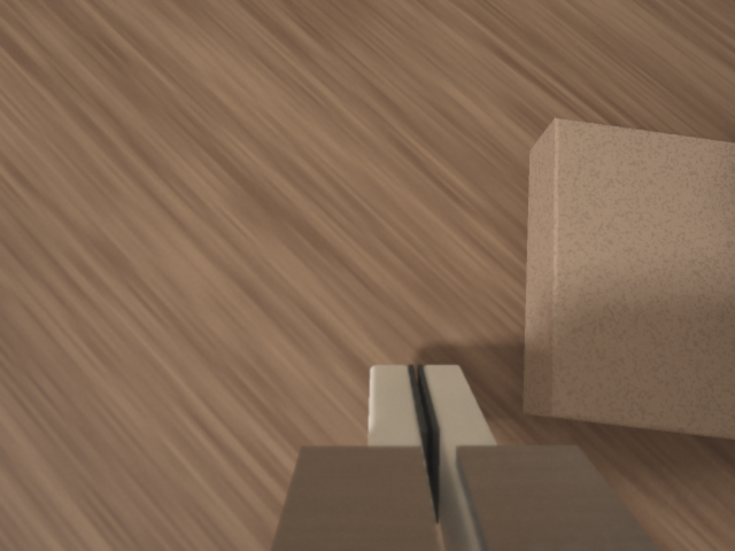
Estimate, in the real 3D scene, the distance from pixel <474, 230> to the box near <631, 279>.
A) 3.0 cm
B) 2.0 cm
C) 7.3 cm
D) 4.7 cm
D) 4.7 cm
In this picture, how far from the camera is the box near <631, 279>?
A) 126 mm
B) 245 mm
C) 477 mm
A) 126 mm
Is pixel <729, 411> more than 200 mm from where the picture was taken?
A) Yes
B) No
B) No
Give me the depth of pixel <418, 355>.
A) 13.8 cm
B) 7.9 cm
A) 13.8 cm
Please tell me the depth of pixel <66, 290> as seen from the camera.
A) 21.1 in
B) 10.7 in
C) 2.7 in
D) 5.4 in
D) 5.4 in
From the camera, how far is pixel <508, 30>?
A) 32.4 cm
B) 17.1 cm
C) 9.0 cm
B) 17.1 cm
